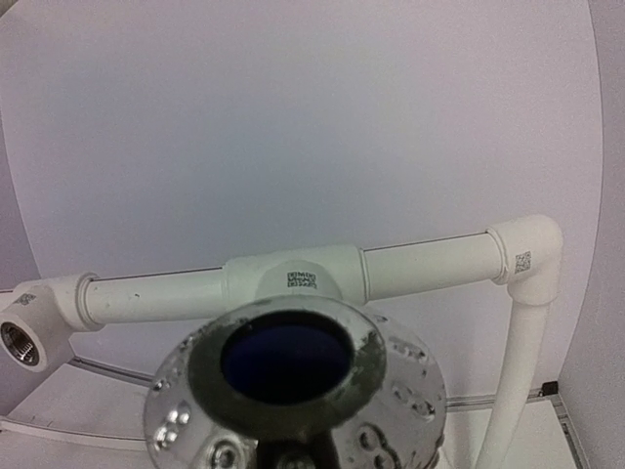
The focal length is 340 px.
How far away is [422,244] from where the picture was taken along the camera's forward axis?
16.2 cm

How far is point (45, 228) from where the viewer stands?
64.1cm

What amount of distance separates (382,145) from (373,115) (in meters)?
0.039

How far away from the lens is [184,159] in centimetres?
48.7

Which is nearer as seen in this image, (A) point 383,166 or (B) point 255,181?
(A) point 383,166

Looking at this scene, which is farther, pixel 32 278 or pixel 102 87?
pixel 32 278

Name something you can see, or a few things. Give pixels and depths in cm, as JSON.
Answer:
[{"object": "corner elbow", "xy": [527, 256], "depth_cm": 14.8}, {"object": "tee fitting", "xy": [294, 278], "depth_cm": 14.0}]

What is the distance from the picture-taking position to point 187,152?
482 mm

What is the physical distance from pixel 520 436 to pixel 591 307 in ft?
0.743

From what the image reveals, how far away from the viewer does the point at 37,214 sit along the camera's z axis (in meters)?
0.638

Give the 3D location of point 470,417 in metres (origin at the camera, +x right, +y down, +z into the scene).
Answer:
(0.270, 0.299, 0.451)

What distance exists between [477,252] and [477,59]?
322 mm

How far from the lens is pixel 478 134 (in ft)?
1.233

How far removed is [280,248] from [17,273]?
0.723 metres

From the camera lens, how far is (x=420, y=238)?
1.445 feet

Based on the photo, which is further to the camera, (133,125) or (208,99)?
(133,125)

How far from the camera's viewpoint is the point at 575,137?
0.337 meters

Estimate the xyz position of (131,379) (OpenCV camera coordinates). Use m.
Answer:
(-0.401, 0.333, 0.658)
